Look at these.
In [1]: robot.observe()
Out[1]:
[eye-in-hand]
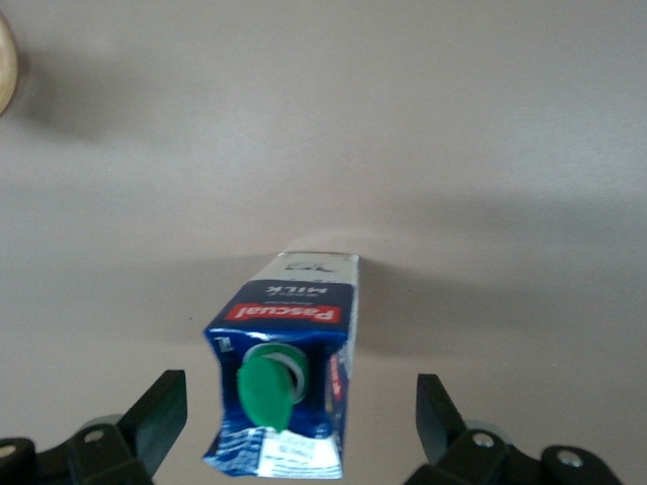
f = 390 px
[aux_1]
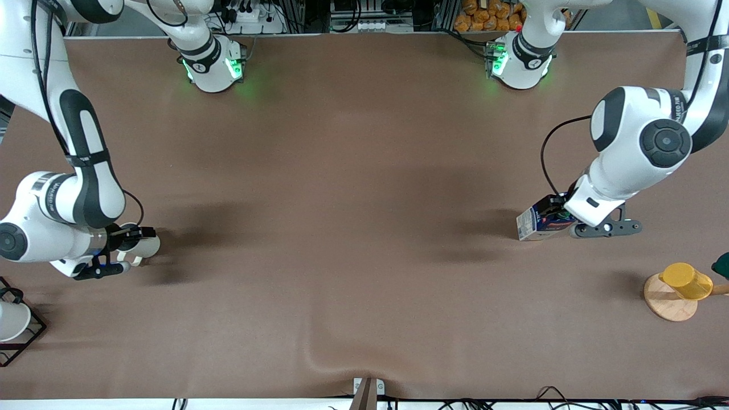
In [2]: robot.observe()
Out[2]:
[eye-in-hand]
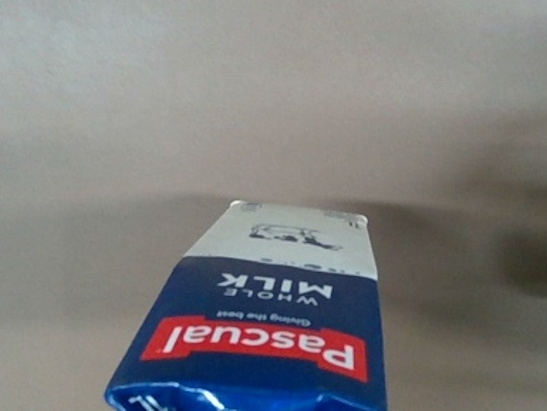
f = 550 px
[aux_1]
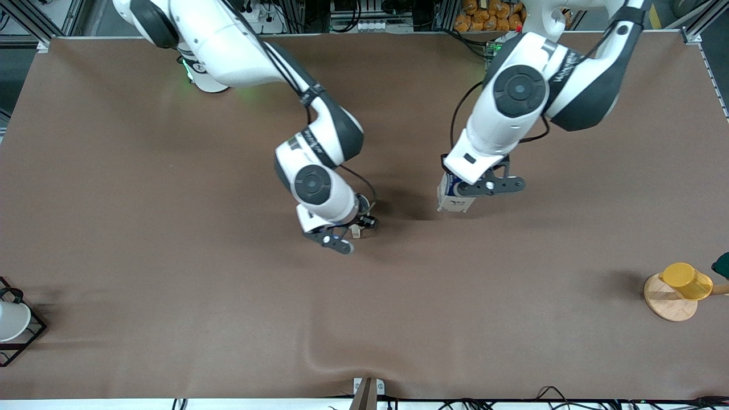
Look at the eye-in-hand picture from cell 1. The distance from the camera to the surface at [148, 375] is 40.7 cm.
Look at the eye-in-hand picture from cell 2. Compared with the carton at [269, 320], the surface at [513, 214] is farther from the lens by 26.0 cm.
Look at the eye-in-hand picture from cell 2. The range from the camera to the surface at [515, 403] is 43.7 cm.
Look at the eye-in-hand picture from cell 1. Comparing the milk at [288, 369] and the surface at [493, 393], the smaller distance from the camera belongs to the milk at [288, 369].
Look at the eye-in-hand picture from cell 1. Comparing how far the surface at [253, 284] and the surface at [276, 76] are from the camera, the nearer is the surface at [253, 284].
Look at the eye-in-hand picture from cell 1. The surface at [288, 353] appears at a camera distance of 18.0 cm.
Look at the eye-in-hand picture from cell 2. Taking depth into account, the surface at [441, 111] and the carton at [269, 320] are 29.6 cm apart.
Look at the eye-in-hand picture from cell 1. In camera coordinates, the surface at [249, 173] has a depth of 35.9 cm.
